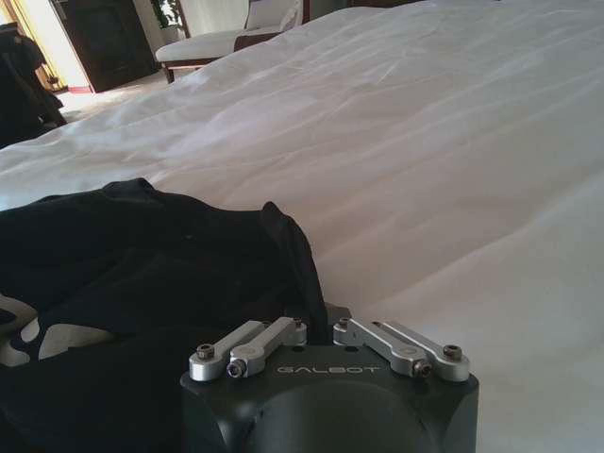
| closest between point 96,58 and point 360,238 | point 360,238 |
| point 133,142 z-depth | 52.8 cm |
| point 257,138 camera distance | 46.6 cm |
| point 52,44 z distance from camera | 396.6 cm |
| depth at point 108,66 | 424.6 cm |
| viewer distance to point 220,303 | 23.7 cm |
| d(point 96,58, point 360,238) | 487.9 cm |
